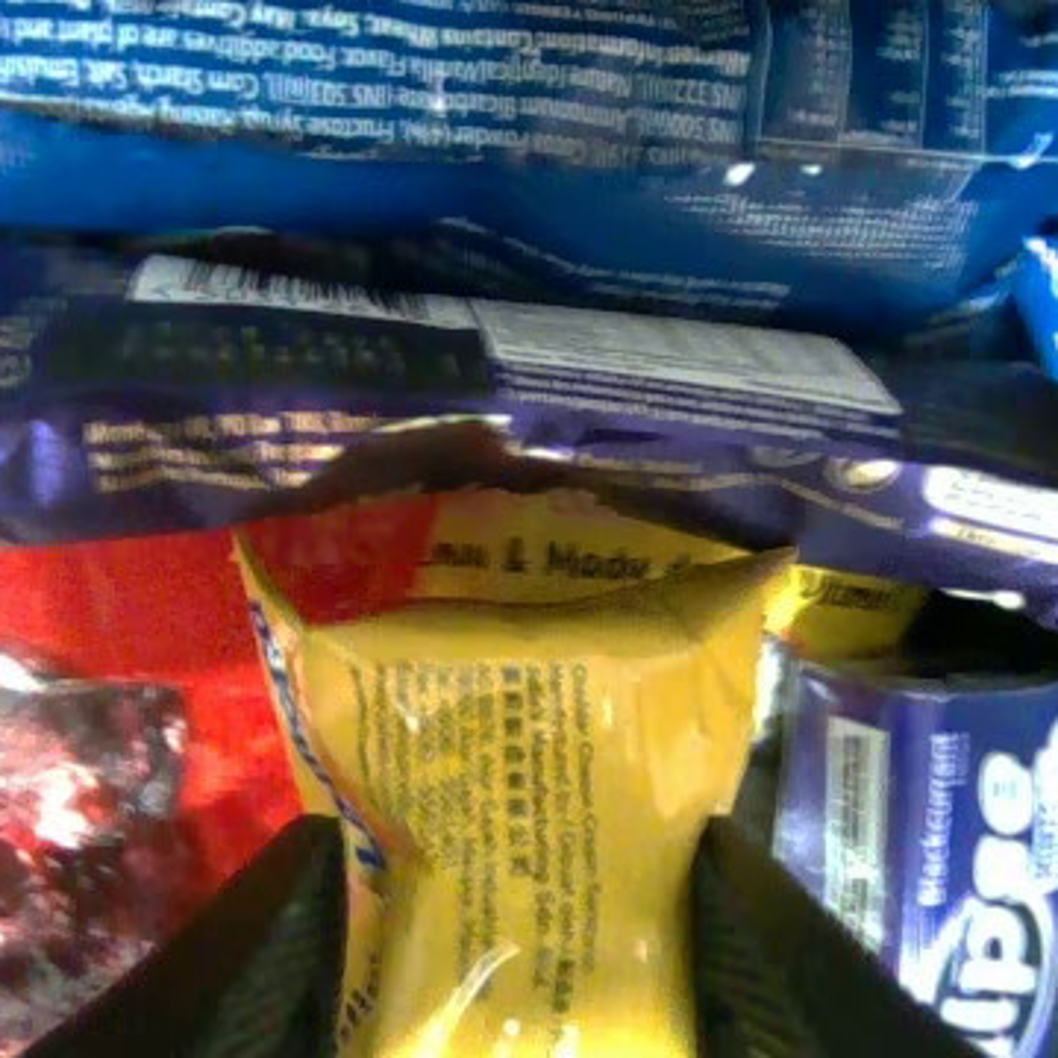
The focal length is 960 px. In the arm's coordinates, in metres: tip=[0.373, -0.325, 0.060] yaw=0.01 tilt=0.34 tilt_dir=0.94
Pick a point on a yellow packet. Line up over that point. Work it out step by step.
Yellow packet: pixel (515, 736)
Going straight down, the gripper lands at: (496, 868)
Gap right in the image ≈ 0.001 m
Gap up in the image ≈ 0.016 m
Image right, in the arm's axes = (cos(yaw), sin(yaw)) = (cos(0.01), sin(0.01)) = (1.000, 0.010)
Image up, in the arm's axes = (-sin(yaw), cos(yaw)) = (-0.010, 1.000)
Move = gap right · image right + gap up · image up = 0.001 · (1.000, 0.010) + 0.016 · (-0.010, 1.000) = (0.001, 0.016) m
New position = tip + move = (0.373, -0.325) + (0.001, 0.016) = (0.374, -0.309) m
Distance to move = √(0.001² + 0.016²) = 0.016 m
Lined up before moving (within 0.02 m)? 0.016 < 0.02, so yes
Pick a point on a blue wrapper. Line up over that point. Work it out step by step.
Blue wrapper: pixel (60, 395)
Going straight down, the gripper lands at: (496, 868)
Gap right in the image ≈ -0.036 m
Gap up in the image ≈ 0.047 m
Image right, in the arm's axes = (cos(yaw), sin(yaw)) = (cos(0.01), sin(0.01)) = (1.000, 0.010)
Image up, in the arm's axes = (-sin(yaw), cos(yaw)) = (-0.010, 1.000)
Move = gap right · image right + gap up · image up = -0.036 · (1.000, 0.010) + 0.047 · (-0.010, 1.000) = (-0.036, 0.047) m
New position = tip + move = (0.373, -0.325) + (-0.036, 0.047) = (0.337, -0.278) m
Distance to move = √((-0.036)² + 0.047²) = 0.059 m
Lined up before moving (within 0.02 m)? 0.059 ≥ 0.02, so no
